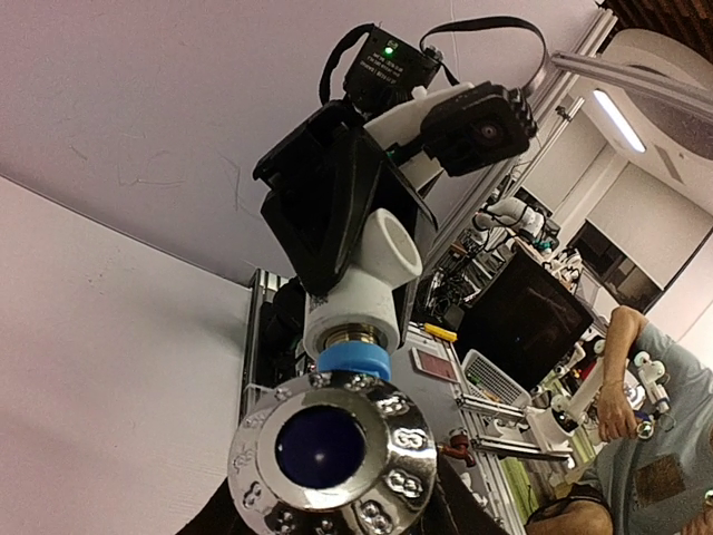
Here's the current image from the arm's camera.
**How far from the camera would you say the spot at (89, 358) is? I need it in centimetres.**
44.4 centimetres from the camera.

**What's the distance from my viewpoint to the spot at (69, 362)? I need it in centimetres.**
It's 41.8 centimetres away.

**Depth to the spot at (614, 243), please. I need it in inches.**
The camera is 169.1 inches from the spot at (614, 243).

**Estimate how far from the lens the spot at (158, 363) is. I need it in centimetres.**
About 51.5 centimetres from the camera.

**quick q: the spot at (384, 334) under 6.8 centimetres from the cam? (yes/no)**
No.

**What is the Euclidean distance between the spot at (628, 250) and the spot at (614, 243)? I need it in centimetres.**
Around 26.2 centimetres, point to point.

